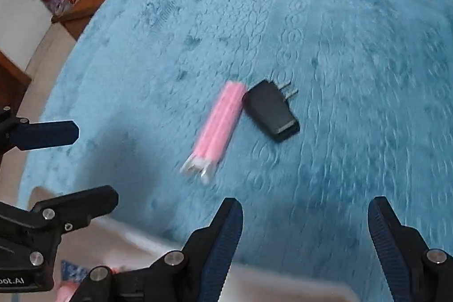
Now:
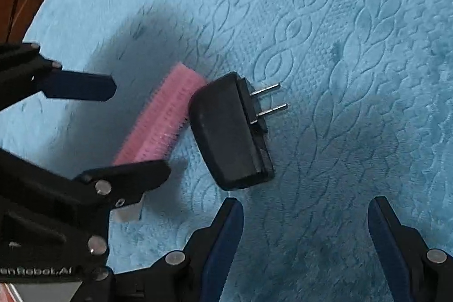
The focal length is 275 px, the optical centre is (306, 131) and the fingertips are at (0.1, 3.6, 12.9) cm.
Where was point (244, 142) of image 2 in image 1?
[282, 109]
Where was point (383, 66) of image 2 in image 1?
[341, 63]
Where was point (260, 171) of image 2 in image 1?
[294, 123]
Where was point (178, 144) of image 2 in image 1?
[237, 128]
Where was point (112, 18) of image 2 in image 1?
[152, 70]
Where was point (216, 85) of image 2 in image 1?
[257, 87]
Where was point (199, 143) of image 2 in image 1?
[254, 118]
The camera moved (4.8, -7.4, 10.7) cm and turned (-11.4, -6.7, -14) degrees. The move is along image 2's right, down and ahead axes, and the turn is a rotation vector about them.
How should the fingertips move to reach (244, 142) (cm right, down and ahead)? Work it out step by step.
Same point in image 1: (282, 109)
Lens distortion: small
Without the rotation = (282, 109) rotated by (11.4, 6.7, 14) degrees = (327, 51)
Disparity in y = 51 - 142 = -91 px
Pixels from centre = 51 - 131 = -80 px
Depth = (focal length × move down - pixels from centre × move ahead) / disparity = (275 × (-7.4) - (-80) × 10.7) / (-91) = (-2035 - (-856)) / (-91) = -1179 / (-91) = 13.0 cm
Right of the camera = (x - centre x) × depth / focal length = (244 - 306) × 13.0 / 275 = -2.9 cm
Down from the camera = (y - centre y) × depth / focal length = (142 - 131) × 13.0 / 275 = 0.5 cm
Offset = (right, down, depth) - fingertips = (-2.9, 0.5, 13.0) - (0.1, 3.6, 12.9) = (-3.0, -3.1, 0.1) cm
Between the fingers? no
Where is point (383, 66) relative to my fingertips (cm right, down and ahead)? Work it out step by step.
Same point in image 1: (341, 63)
Lens distortion: small
Without the rotation = (341, 63) rotated by (11.4, 6.7, 14) degrees = (402, 15)
Disparity in y = 15 - 66 = -51 px
Pixels from centre = 15 - 131 = -116 px
Depth = (focal length × move down - pixels from centre × move ahead) / disparity = (275 × (-7.4) - (-116) × 10.7) / (-51) = (-2035 - (-1241.2)) / (-51) = -793.8 / (-51) = 15.6 cm
Right of the camera ≈ 4.6 cm
Down from the camera ≈ -3.9 cm
Offset = (right, down, depth) - fingertips = (4.6, -3.9, 15.6) - (0.1, 3.6, 12.9) = (4.5, -7.5, 2.7) cm
Between the fingers? no
